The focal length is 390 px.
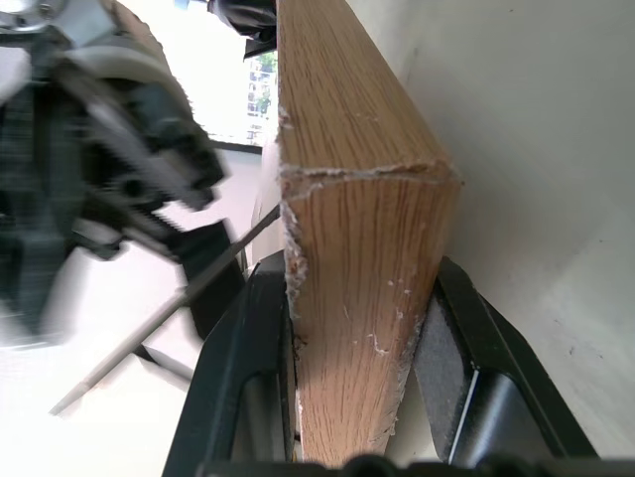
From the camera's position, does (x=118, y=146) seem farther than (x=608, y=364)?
Yes

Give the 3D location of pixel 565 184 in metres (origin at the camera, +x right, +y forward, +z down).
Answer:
(0.051, 0.080, -0.011)

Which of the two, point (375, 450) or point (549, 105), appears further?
point (375, 450)

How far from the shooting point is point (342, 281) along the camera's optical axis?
7.0 cm

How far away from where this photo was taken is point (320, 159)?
0.208 feet

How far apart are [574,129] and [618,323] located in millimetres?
39

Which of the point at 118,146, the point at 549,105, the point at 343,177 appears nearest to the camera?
the point at 343,177

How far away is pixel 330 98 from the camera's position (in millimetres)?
82

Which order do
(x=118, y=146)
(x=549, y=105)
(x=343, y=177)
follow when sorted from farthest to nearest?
1. (x=118, y=146)
2. (x=549, y=105)
3. (x=343, y=177)

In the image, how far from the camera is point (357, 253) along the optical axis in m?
0.067

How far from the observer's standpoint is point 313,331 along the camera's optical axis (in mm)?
77

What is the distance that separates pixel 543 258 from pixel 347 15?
3.91 inches

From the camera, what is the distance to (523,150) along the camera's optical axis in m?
0.090

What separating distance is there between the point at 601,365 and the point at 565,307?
12 millimetres

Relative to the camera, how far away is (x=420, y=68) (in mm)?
144

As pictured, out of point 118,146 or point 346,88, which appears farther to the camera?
point 118,146

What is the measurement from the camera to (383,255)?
0.223ft

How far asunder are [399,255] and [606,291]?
40 millimetres

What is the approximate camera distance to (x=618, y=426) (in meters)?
0.069

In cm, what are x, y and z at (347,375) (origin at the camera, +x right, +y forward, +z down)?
(0.7, 9.1, 3.2)

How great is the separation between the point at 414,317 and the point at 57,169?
0.328 feet

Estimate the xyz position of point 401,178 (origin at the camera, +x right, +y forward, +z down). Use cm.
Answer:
(1.3, 6.2, -1.0)
